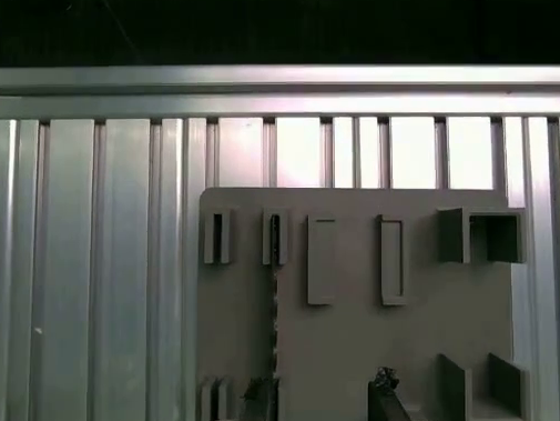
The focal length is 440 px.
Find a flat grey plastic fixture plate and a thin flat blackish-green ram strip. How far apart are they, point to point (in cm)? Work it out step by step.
Flat grey plastic fixture plate: at (353, 364), depth ≈ 28.8 cm
Thin flat blackish-green ram strip: at (273, 298), depth ≈ 28.4 cm
Difference across the image ≈ 6.9 cm
Depth difference = 28.8 − 28.4 = 0.4 cm
Straight-line distance = √(difference across the image² + depth difference²) = √(6.9² + 0.4²) = 6.9 cm
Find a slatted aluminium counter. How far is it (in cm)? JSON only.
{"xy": [65, 298], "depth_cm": 29.5}
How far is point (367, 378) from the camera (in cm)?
28.7
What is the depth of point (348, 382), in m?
0.29
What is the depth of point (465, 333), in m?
0.29
